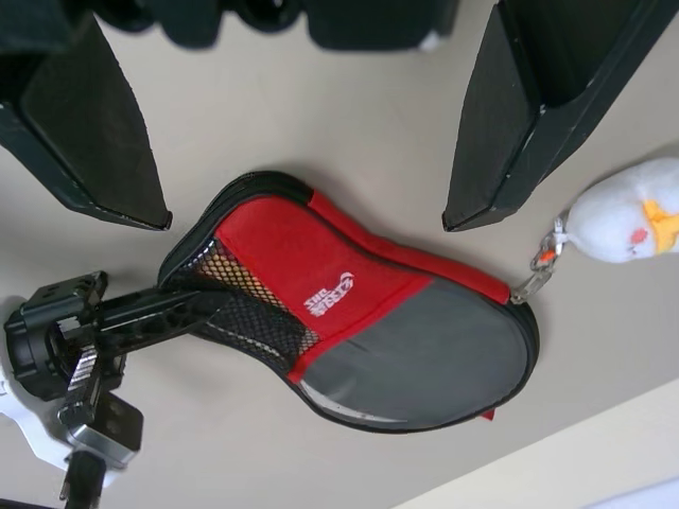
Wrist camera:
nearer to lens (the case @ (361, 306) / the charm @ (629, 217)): the charm
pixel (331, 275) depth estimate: 0.25 m
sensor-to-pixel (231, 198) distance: 0.22 m
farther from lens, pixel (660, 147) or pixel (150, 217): pixel (660, 147)
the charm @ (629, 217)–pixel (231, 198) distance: 0.20 m
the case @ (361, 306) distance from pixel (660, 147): 0.19 m
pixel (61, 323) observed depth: 0.21 m
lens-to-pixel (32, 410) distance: 0.21 m
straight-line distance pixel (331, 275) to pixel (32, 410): 0.17 m
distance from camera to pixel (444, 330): 0.29 m
